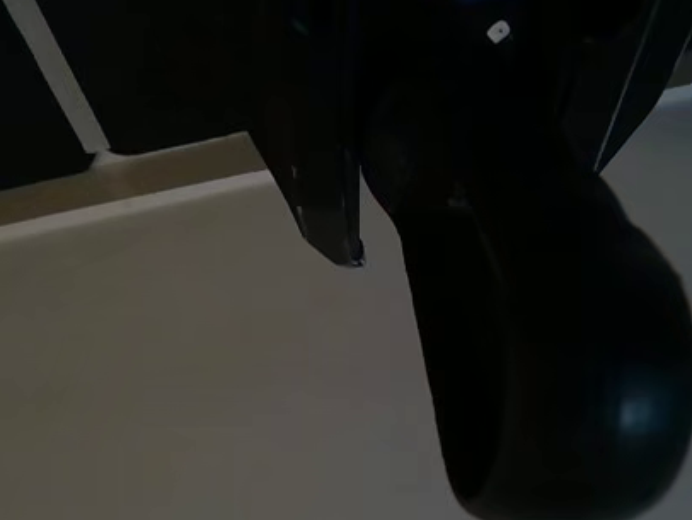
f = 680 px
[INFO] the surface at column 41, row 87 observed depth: 29.9 inches.
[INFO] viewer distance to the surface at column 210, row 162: 30.0 inches.
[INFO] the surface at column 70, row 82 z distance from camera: 29.7 inches.
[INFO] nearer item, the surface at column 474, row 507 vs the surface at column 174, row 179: The surface at column 474, row 507.
